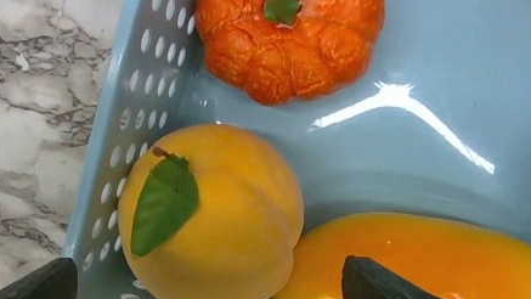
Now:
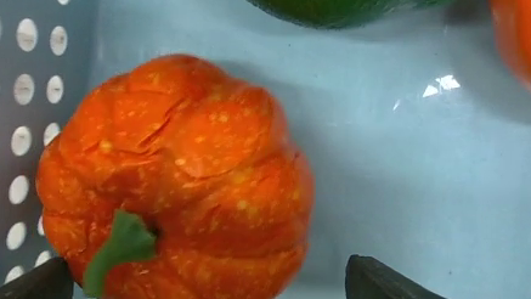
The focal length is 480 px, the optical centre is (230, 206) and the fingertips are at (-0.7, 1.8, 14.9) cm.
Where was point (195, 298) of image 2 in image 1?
[315, 54]
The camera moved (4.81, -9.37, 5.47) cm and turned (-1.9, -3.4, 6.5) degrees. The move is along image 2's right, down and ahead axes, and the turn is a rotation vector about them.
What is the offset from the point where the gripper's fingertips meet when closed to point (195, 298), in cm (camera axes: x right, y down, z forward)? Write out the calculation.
Same point in image 1: (315, 54)
Lens distortion: small
With the camera's turn undone = (315, 54) rotated by (1.9, 3.4, -6.5) degrees = (327, 24)
Parallax in y = 24 - 298 = -274 px
Pixels from centre = 24 - 206 = -182 px
Depth = (focal length * move down - pixels from centre * move ahead) / parallax = (480 * (-9.37) - (-182) * 5.47) / (-274) = (-4497.6 - (-995.54)) / (-274) = -3502.06 / (-274) = 12.8 cm
Right of the camera = (x - centre x) * depth / focal length = (195 - 230) * 12.8 / 480 = -0.9 cm
Down from the camera = (y - centre y) * depth / focal length = (298 - 206) * 12.8 / 480 = 2.5 cm
From the fingertips = (right, down, depth) - fingertips = (-0.9, 2.5, 12.8) - (-0.7, 1.8, 14.9) = (-0.2, 0.7, -2.1) cm
If I closed now, would that point be between the fingertips? maybe
